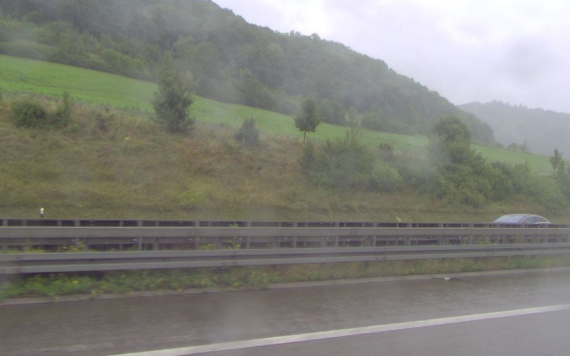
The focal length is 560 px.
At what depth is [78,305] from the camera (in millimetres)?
9158

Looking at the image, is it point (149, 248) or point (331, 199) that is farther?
point (331, 199)

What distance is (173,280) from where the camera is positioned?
10256 mm

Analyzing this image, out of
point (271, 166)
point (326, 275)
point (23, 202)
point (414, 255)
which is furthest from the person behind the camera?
point (271, 166)

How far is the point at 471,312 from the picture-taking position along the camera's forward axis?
8.91 metres

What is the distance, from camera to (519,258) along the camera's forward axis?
16530 mm

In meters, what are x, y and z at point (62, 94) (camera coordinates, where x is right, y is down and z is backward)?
(-16.07, -5.78, -39.71)

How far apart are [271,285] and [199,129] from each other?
3812 cm

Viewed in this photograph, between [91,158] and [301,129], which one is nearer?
[91,158]

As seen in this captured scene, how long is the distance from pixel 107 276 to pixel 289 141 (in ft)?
142

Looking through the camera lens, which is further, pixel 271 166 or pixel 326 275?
pixel 271 166

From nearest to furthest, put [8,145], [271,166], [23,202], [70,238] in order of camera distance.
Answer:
[70,238]
[23,202]
[8,145]
[271,166]

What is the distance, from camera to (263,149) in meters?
48.6

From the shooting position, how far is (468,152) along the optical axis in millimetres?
58160

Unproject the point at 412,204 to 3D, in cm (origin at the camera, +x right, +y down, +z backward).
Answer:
(1045, 210, -4764)

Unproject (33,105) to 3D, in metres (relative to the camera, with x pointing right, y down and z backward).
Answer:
(-17.67, -4.93, -38.55)

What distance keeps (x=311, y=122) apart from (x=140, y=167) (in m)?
20.4

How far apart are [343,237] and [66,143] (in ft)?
93.9

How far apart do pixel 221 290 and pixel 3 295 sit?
393 centimetres

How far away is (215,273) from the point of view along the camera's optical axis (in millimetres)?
10856

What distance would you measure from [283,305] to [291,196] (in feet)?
96.9

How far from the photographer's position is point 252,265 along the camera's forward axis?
1141 cm

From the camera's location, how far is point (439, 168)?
180ft
